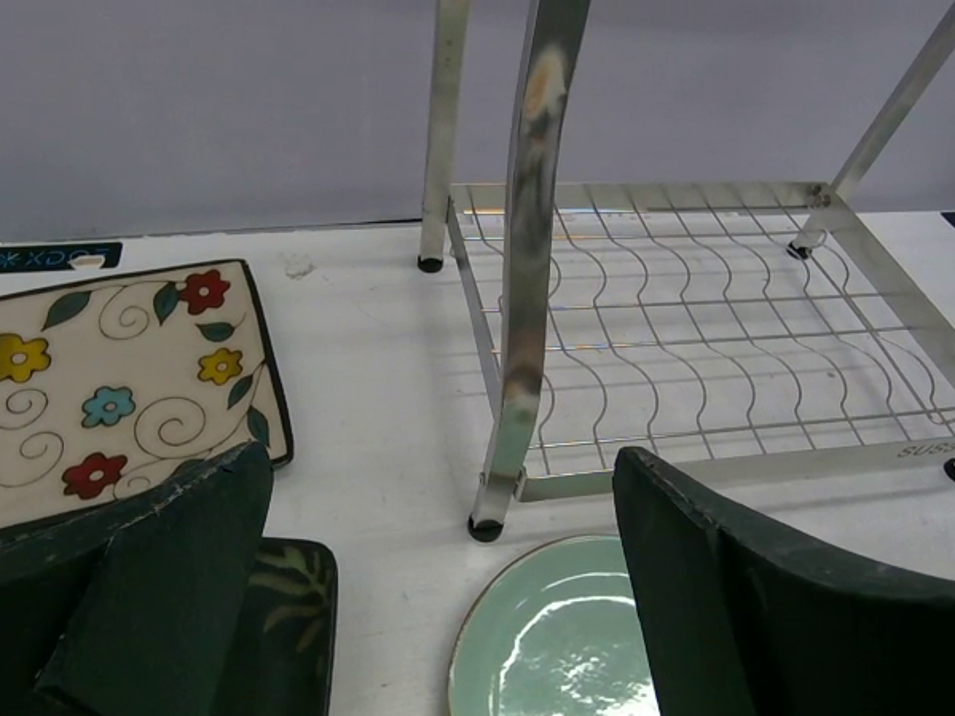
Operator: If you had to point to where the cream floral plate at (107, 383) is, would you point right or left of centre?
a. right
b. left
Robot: b.
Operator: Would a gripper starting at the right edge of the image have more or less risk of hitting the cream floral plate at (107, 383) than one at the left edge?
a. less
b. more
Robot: a.
